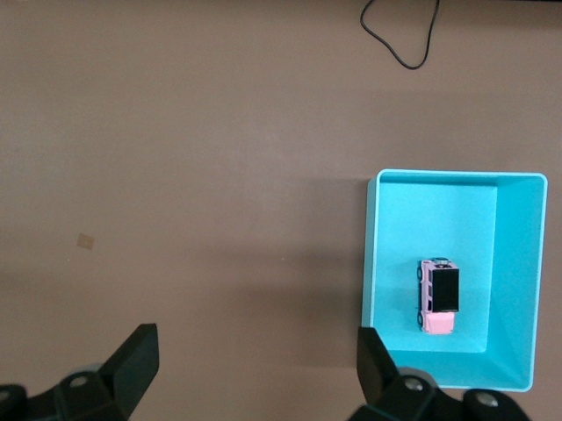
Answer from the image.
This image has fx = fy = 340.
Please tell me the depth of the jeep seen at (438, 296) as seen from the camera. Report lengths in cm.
approx. 53.6 centimetres
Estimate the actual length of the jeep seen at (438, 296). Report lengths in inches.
approx. 4.9 inches
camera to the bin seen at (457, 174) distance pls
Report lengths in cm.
approx. 47.3 centimetres
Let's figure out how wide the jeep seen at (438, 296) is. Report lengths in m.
approx. 0.060 metres
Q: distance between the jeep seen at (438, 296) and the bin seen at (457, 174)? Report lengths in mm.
approx. 197 millimetres
